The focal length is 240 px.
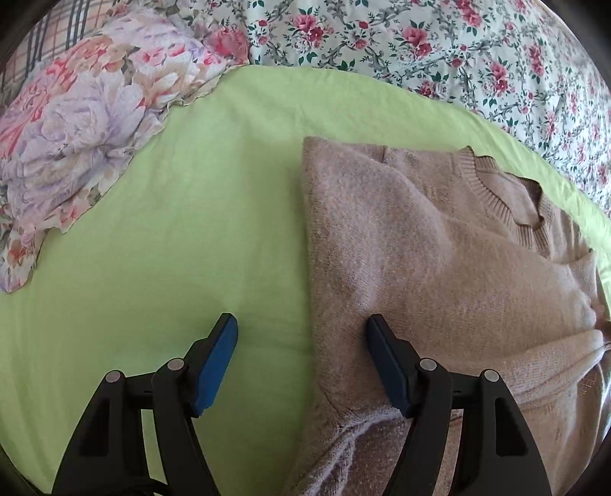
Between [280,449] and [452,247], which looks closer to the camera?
[280,449]

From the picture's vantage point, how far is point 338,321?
0.366 feet

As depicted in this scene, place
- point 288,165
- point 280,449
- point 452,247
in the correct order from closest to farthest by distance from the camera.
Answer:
point 280,449, point 452,247, point 288,165

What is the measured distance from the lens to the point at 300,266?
141mm

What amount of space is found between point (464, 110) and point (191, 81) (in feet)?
1.371

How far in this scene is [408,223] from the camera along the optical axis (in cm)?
13.8

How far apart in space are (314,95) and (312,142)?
5.63 inches

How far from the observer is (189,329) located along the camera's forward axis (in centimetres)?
11.9

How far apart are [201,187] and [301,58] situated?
0.264 meters

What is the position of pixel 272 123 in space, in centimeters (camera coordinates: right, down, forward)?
(-3.1, -13.8, 21.5)

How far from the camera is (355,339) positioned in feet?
0.352

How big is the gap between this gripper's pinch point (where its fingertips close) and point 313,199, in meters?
0.071

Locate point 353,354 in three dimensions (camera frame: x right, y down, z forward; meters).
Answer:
(0.025, 0.046, 0.104)

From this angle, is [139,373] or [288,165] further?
[288,165]

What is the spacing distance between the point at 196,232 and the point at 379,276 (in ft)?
0.398

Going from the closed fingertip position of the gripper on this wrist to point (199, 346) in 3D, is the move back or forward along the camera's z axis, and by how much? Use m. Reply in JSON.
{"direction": "back", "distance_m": 0.047}

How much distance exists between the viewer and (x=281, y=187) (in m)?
0.172

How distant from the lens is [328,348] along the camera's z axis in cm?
10.6

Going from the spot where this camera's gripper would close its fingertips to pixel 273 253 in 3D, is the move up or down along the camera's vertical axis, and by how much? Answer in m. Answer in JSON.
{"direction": "up", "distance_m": 0.037}

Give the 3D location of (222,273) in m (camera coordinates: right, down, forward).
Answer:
(-0.048, 0.010, 0.138)

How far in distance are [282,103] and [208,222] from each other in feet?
0.602

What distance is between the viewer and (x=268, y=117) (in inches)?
8.76

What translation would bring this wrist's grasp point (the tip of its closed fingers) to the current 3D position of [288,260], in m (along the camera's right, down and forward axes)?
(-0.008, -0.033, 0.012)

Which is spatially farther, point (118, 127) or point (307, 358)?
point (118, 127)

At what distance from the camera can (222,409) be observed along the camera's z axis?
3.88 inches

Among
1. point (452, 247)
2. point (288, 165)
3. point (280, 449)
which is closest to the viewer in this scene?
point (280, 449)

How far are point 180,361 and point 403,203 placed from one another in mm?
151
